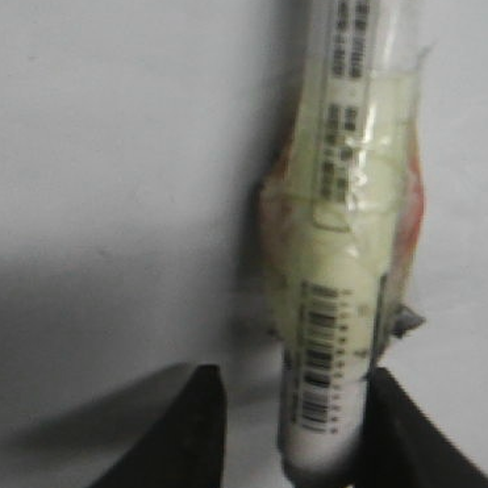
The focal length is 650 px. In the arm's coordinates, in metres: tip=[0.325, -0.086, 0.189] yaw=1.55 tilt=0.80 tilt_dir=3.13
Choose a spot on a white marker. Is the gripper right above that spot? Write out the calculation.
White marker: at (342, 195)
Going straight down, the gripper lands at: (290, 413)
Gap right in the image ≈ 0.006 m
Gap up in the image ≈ 0.022 m
Image right, in the arm's axes = (cos(yaw), sin(yaw)) = (cos(1.55), sin(1.55)) = (0.021, 1.000)
Image up, in the arm's axes = (-sin(yaw), cos(yaw)) = (-1.000, 0.021)
Move = gap right · image right + gap up · image up = 0.006 · (0.021, 1.000) + 0.022 · (-1.000, 0.021) = (-0.022, 0.006) m
Goal = tip + move = (0.325, -0.086) + (-0.022, 0.006) = (0.303, -0.080) m
Distance to move = √((-0.022)² + 0.006²) = 0.023 m
Lined up (within 0.02 m)? 0.023 ≥ 0.02, so no
